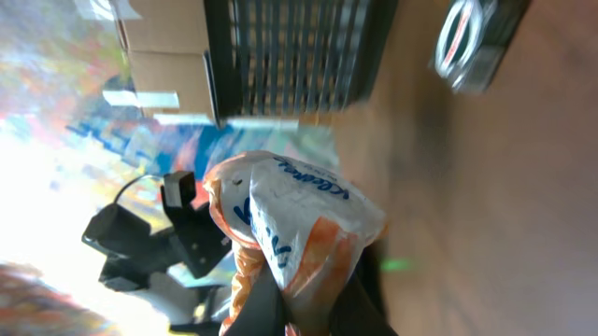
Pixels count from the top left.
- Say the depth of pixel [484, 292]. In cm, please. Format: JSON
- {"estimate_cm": 23.1}
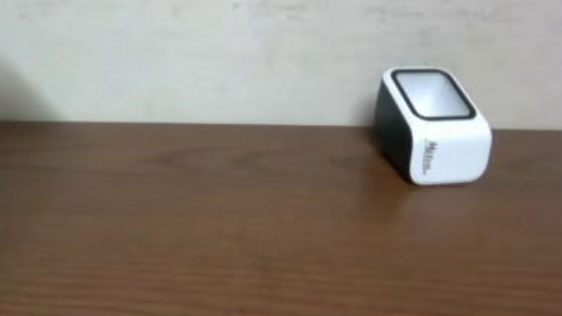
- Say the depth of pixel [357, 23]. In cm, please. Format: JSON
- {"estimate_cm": 57.3}
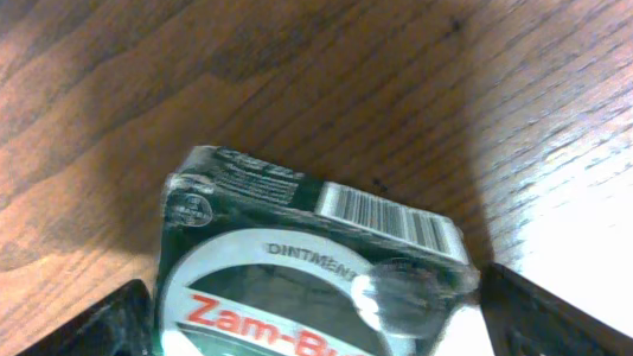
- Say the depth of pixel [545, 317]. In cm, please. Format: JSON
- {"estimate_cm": 7.0}
